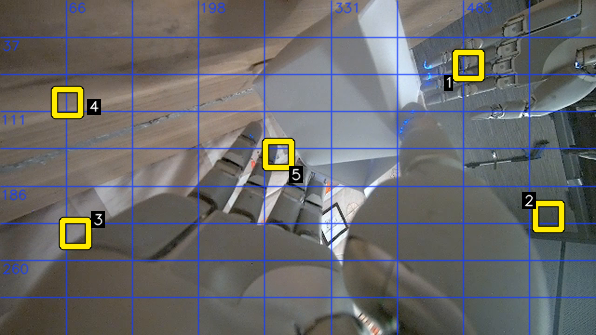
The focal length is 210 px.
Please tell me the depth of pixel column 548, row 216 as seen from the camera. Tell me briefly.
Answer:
1564 millimeters from the camera.
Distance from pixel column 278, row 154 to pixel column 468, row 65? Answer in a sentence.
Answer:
The distance is about 436 millimeters.
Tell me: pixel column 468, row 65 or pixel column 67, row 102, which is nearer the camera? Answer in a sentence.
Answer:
Pixel column 67, row 102 is in front.
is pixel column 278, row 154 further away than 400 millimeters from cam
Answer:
Yes.
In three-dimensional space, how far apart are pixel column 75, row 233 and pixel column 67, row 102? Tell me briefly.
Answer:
approx 378 millimeters
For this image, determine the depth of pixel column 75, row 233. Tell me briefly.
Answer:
383 millimeters or so.
